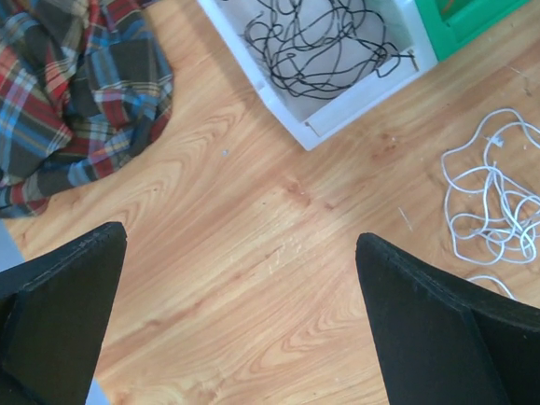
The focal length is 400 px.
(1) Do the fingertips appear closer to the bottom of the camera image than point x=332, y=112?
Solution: Yes.
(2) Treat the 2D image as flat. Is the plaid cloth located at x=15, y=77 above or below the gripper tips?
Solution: Above.
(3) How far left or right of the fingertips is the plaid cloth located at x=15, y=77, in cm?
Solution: 23.0 centimeters left.
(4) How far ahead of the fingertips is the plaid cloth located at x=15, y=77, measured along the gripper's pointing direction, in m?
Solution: 0.253 meters.
